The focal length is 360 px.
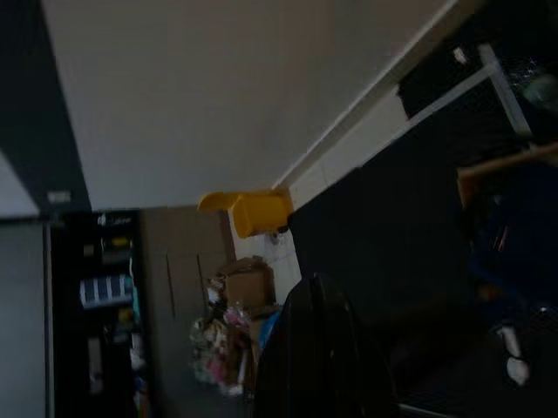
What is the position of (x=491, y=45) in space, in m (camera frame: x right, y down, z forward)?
(0.535, -0.415, 0.901)

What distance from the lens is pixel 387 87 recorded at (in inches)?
47.23

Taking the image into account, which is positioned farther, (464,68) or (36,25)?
(464,68)

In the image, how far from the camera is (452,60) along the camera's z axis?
1.00 meters

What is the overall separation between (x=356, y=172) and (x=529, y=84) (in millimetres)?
687

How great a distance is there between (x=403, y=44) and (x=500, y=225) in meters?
0.60

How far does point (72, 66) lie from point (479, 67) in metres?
1.03

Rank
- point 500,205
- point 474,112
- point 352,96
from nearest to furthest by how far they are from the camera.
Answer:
point 500,205 < point 474,112 < point 352,96

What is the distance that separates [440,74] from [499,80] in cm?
18.5

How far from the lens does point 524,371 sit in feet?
2.84

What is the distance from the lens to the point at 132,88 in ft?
3.18

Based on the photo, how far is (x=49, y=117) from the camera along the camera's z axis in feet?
3.29

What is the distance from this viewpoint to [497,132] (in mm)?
905

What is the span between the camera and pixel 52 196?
4.803 feet

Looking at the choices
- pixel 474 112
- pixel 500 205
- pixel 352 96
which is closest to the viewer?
pixel 500 205

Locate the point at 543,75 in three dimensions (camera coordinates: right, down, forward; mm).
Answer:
(592, -301, 798)

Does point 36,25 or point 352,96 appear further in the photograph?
point 352,96

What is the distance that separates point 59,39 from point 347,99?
86.3cm

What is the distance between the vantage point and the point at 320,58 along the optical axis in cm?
101.6

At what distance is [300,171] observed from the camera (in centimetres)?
177.4

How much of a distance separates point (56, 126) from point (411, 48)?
3.521 feet

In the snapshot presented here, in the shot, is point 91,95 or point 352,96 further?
point 352,96

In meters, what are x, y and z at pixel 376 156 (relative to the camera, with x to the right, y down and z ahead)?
(0.349, -0.191, 1.317)
